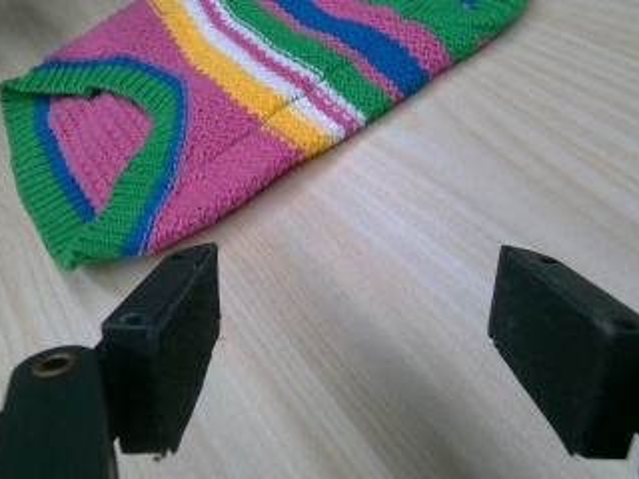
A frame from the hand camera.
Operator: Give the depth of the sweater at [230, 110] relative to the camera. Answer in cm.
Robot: 18.4 cm or so.
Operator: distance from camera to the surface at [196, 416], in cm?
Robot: Its depth is about 14.0 cm.
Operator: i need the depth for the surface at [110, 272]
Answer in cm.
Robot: The depth is 17.1 cm.
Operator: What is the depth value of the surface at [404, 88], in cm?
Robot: Roughly 17.8 cm.
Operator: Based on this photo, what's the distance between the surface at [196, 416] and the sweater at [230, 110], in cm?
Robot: Best guess: 12.1 cm.
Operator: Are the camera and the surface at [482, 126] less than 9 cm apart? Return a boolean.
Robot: False
